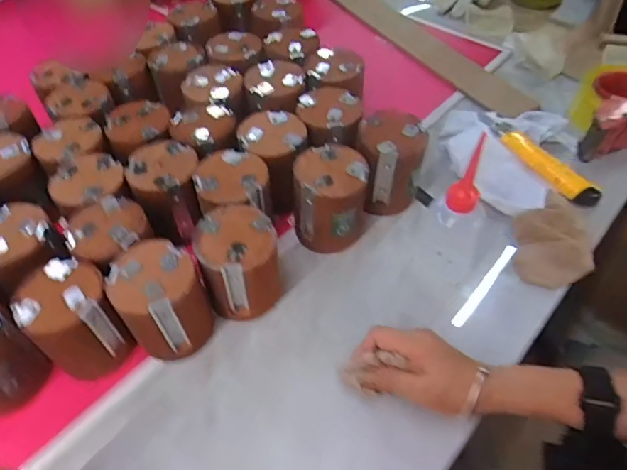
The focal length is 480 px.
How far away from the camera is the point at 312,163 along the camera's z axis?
52.0 centimetres

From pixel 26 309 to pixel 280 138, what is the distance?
0.316 m

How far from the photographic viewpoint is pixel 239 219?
1.528ft

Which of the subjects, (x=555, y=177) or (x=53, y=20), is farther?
(x=53, y=20)

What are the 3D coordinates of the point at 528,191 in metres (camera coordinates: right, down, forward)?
(0.267, -0.054, 0.611)

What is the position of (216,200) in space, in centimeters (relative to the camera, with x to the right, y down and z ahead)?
(-9.9, -3.5, 48.4)

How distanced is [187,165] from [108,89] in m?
0.204

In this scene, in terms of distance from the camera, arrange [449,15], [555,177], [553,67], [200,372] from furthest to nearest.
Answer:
[449,15]
[553,67]
[555,177]
[200,372]

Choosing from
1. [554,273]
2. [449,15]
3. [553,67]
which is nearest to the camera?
[554,273]

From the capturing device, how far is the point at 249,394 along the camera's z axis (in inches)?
18.71

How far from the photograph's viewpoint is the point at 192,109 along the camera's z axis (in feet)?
2.017

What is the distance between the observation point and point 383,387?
42.7 cm

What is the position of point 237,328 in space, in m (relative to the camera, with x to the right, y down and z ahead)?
(-0.082, 0.100, 0.506)

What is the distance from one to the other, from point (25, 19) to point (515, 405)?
3.568ft

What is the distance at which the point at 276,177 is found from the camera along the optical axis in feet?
1.746

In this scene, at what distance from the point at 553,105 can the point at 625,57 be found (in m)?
0.171

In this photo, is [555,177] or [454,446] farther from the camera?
[555,177]

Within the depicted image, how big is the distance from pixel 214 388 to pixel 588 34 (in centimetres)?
89.2

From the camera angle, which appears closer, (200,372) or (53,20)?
(200,372)

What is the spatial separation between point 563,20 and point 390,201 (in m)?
0.624

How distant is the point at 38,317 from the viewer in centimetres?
39.9

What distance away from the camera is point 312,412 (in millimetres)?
475

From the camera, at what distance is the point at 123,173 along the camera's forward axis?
51.3cm
